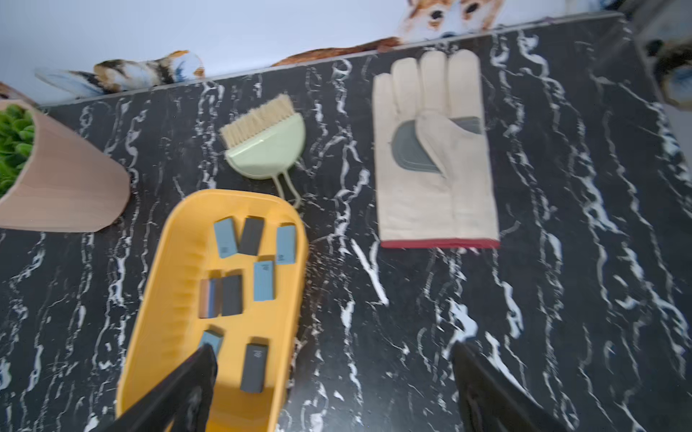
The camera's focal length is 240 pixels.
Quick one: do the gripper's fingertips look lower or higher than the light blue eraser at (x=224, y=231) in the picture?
The gripper's fingertips are lower in the picture.
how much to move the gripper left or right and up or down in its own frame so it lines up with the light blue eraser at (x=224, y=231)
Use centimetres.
Move the gripper 14.7 cm left and 6.8 cm down.
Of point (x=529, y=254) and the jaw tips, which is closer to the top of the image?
Point (x=529, y=254) is closer to the top edge than the jaw tips.
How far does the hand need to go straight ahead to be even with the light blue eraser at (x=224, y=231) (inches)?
Something like 8.4 in.
